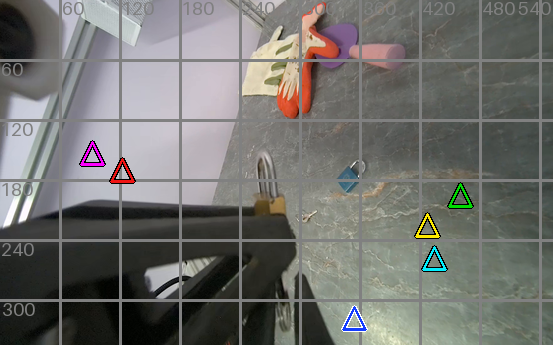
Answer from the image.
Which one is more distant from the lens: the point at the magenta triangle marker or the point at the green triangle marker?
The point at the magenta triangle marker.

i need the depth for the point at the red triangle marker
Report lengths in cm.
Approx. 56.5 cm.

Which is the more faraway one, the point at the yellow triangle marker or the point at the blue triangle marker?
The point at the blue triangle marker.

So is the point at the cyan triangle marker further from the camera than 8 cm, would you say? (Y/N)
Y.

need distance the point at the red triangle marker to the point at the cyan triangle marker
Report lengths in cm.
Approx. 66.6 cm.

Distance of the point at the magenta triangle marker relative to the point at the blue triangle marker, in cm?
Approx. 64.3 cm.

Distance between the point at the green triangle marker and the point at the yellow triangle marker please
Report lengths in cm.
Approx. 3.8 cm.

